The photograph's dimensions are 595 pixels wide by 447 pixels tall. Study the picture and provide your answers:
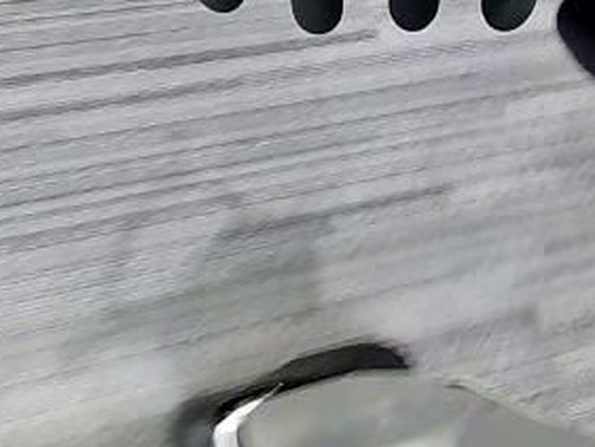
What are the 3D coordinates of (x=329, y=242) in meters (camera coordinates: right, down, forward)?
(0.025, 0.014, 0.514)

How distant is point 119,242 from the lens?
489mm

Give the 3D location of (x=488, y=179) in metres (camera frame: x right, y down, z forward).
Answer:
(0.162, -0.037, 0.547)

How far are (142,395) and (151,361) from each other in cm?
2.2

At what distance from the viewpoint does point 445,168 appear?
0.54m

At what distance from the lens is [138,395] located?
47.3 cm

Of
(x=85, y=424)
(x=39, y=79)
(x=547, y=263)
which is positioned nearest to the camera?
(x=85, y=424)

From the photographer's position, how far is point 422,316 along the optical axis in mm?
513

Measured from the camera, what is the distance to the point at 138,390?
1.553 feet

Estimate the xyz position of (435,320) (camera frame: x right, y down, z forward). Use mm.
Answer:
(107, 75, 514)

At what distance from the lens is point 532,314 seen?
1.728 feet

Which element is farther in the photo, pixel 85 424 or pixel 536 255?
pixel 536 255

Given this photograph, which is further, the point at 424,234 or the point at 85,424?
the point at 424,234

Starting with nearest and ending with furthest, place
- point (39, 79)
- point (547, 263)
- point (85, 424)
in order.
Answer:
point (85, 424) < point (39, 79) < point (547, 263)

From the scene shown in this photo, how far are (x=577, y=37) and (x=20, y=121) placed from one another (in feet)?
1.61

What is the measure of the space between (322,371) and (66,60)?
0.30 meters

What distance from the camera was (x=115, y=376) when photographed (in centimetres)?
47.2

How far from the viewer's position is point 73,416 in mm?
466

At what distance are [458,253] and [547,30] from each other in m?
0.24

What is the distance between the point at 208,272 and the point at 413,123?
20.8 cm

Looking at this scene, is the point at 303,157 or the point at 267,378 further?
the point at 303,157

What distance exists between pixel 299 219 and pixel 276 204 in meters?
0.02

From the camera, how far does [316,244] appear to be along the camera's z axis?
51.2 cm
